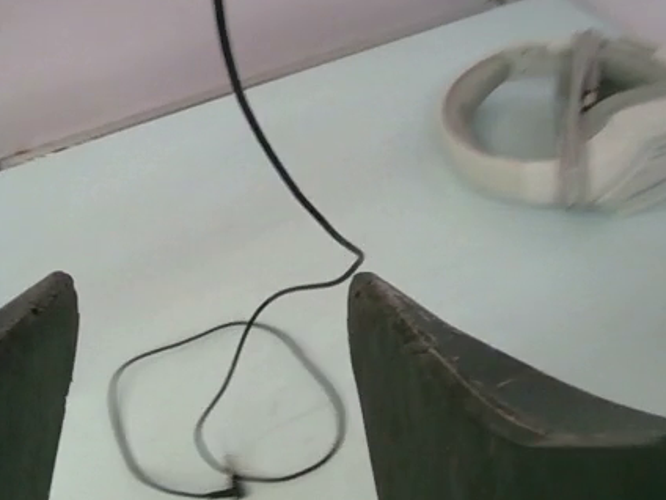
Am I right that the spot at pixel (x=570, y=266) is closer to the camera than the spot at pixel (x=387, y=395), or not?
no
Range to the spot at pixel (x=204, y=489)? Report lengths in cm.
The spot at pixel (x=204, y=489) has a depth from the camera of 43.5 cm.
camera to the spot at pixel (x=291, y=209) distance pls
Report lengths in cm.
From the viewpoint of this photo, the spot at pixel (x=291, y=209) is 58.8 cm away.
